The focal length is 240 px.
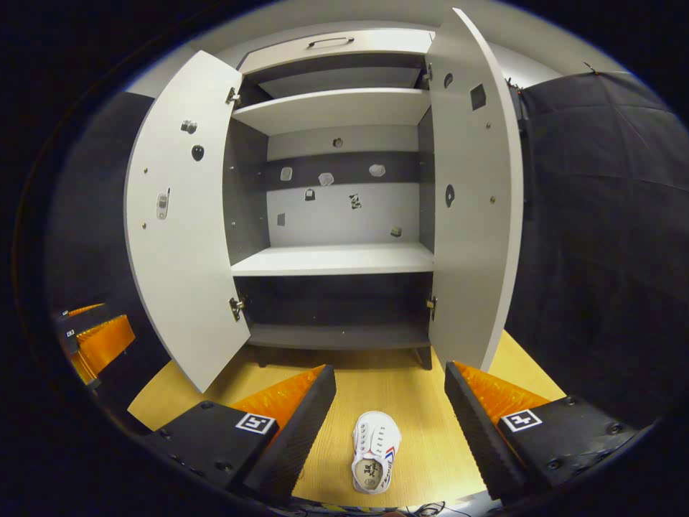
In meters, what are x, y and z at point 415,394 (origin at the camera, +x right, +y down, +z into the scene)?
(0.153, 0.370, 0.436)

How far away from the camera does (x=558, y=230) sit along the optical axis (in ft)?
2.04

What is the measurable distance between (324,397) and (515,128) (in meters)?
0.30

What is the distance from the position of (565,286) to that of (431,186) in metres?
0.73

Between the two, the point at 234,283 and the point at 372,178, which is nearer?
the point at 234,283

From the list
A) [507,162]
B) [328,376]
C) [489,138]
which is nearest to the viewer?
[328,376]

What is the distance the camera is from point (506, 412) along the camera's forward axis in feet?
0.19

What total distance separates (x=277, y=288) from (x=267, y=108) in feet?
2.14

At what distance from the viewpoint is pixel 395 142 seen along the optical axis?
24.61 inches

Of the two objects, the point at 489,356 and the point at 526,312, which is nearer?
the point at 489,356

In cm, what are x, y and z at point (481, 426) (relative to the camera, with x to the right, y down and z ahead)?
(5.2, 8.0, 5.6)

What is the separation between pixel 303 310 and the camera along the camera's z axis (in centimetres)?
68.0

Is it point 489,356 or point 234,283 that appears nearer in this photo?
point 489,356

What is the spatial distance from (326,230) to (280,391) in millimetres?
652

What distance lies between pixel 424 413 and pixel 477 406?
0.44 meters

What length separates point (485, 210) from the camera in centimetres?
21.4

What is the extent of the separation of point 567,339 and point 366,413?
2.783ft

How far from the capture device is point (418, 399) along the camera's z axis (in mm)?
418

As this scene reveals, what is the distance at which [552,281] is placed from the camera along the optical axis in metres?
0.66

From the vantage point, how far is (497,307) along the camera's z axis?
0.19 metres

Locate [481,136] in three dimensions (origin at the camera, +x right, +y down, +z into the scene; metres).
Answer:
(0.150, -0.166, 0.196)

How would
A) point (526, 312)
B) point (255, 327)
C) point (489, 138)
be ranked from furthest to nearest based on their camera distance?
point (526, 312) → point (255, 327) → point (489, 138)

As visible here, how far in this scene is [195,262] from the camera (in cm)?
37.7
